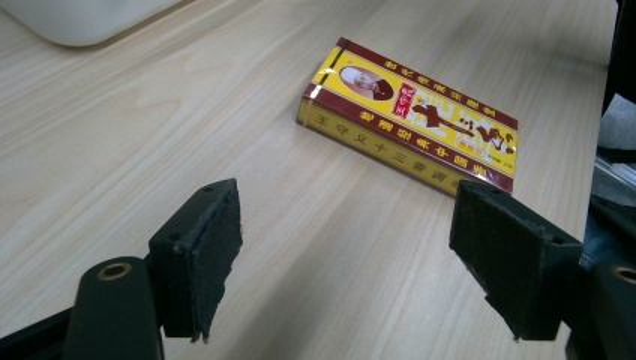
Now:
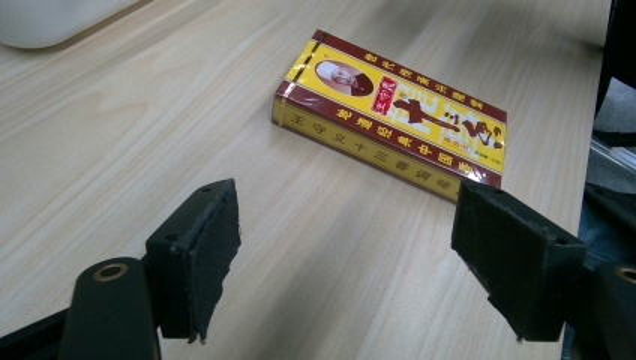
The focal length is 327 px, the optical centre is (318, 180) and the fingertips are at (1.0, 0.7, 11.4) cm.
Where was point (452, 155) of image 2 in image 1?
[467, 158]
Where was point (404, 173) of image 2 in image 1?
[420, 174]
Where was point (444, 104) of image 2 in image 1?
[459, 110]
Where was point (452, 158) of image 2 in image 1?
[467, 160]
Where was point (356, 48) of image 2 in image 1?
[376, 56]
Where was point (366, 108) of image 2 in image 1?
[387, 112]
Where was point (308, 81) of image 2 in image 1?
[333, 85]
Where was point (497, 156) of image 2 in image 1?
[509, 161]
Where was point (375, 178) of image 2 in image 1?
[393, 177]
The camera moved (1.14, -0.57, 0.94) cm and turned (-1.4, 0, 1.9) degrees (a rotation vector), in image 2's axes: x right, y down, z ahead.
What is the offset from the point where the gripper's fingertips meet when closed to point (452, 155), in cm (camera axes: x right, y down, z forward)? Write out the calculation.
Same point in image 1: (467, 158)
Lens distortion: small
Corrected for the turn = (467, 158) rotated by (1.4, 0, -1.9) degrees = (466, 145)
Disparity in x = 466 - 452 = 14 px
Pixels from centre = 466 - 318 = 148 px
Depth = (focal length * move right - pixels from centre * move ahead) / disparity = (327 * 1.14 - 148 * 0.94) / 14 = (372.78 - 139.12) / 14 = 233.66 / 14 = 16.7 cm
Right of the camera = (x - centre x) * depth / focal length = (452 - 318) * 16.7 / 327 = 6.8 cm
Down from the camera = (y - centre y) * depth / focal length = (155 - 180) * 16.7 / 327 = -1.3 cm
Offset = (right, down, depth) - fingertips = (6.8, -1.3, 16.7) - (1.0, 0.7, 11.4) = (5.8, -2.0, 5.3) cm
Would closing now pinch that exact spot? no
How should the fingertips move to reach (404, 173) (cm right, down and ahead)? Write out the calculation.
Same point in image 1: (420, 174)
Lens distortion: small
Corrected for the turn = (420, 174) rotated by (1.4, 0, -1.9) degrees = (420, 163)
Disparity in x = 420 - 404 = 16 px
Pixels from centre = 420 - 318 = 102 px
Depth = (focal length * move right - pixels from centre * move ahead) / disparity = (327 * 1.14 - 102 * 0.94) / 16 = (372.78 - 95.88) / 16 = 276.9 / 16 = 17.3 cm
Right of the camera = (x - centre x) * depth / focal length = (404 - 318) * 17.3 / 327 = 4.5 cm
Down from the camera = (y - centre y) * depth / focal length = (173 - 180) * 17.3 / 327 = -0.4 cm
Offset = (right, down, depth) - fingertips = (4.5, -0.4, 17.3) - (1.0, 0.7, 11.4) = (3.5, -1.1, 5.9) cm
Would closing now pinch that exact spot? no
